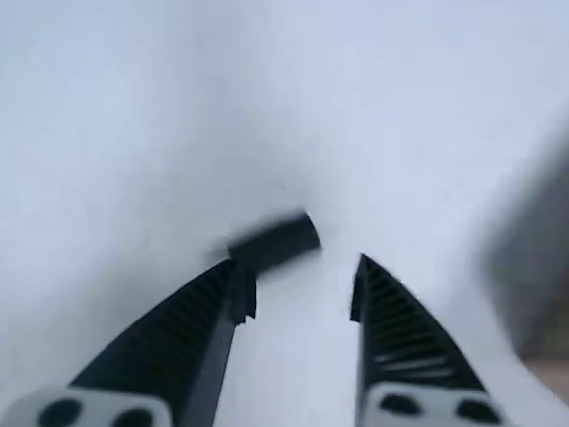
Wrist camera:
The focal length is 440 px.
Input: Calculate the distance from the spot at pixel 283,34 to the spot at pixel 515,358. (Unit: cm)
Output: That's roughly 17.1 centimeters.
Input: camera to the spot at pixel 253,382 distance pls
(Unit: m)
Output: 0.168 meters from the camera.
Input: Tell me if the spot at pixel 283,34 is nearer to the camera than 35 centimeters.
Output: Yep.
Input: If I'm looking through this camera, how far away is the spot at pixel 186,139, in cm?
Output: The camera is 19.9 centimeters from the spot at pixel 186,139.
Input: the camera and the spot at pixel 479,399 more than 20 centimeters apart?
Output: Nope.
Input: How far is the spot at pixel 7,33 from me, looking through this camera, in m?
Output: Approximately 0.219 meters.
